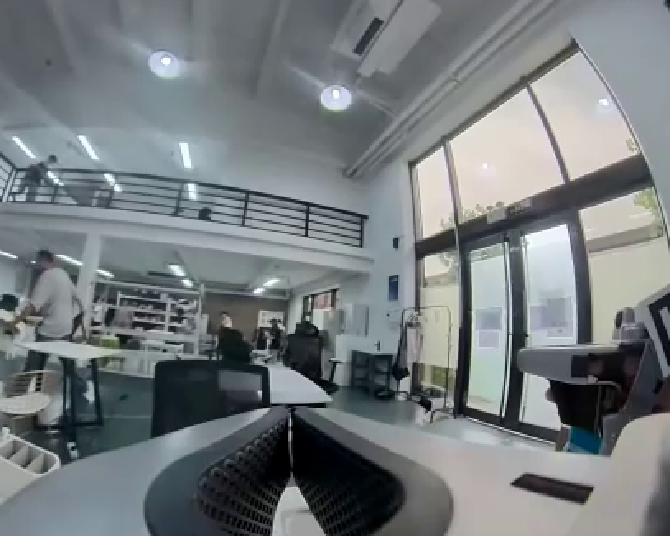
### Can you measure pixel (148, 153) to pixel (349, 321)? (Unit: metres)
6.117 metres

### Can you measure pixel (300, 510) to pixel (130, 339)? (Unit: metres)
5.333 metres

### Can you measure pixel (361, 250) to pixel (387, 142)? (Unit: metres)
2.136 metres

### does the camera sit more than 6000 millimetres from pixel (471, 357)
no

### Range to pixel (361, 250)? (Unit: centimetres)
499.4 centimetres

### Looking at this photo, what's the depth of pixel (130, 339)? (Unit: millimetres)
3772 millimetres

